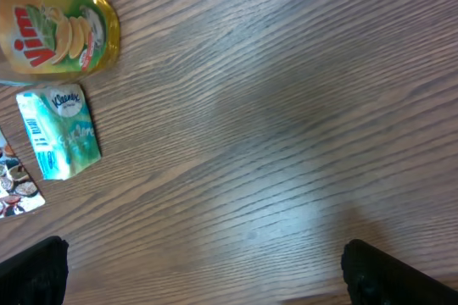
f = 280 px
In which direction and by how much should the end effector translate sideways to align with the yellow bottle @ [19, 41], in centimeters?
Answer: Left by 10 cm.
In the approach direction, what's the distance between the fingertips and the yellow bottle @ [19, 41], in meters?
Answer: 0.08 m.
